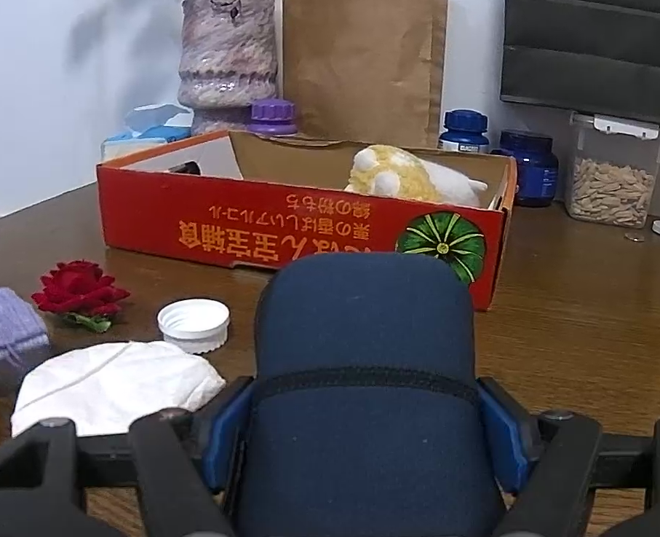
the spot at pixel (x=197, y=391)–the wooden table at (x=618, y=338) distance (centimeters): 26.0
d(the dark blue cup at (x=364, y=389), the spot at pixel (x=629, y=45)) (centimeters): 54.2
the dark blue cup at (x=364, y=389) distance to camera (centimeters): 12.1
foreground pick, the spot at pixel (x=567, y=326) vs the spot at pixel (x=236, y=422): spot at pixel (x=236, y=422)
Euclidean distance the spot at pixel (x=360, y=290) to the spot at pixel (x=567, y=326) (centimeters): 23.6
the wooden table at (x=618, y=338) z distance from camera (centimeters): 31.6
straight-line distance the spot at pixel (x=236, y=422) to the spot at pixel (x=523, y=450) (centimeters): 6.0
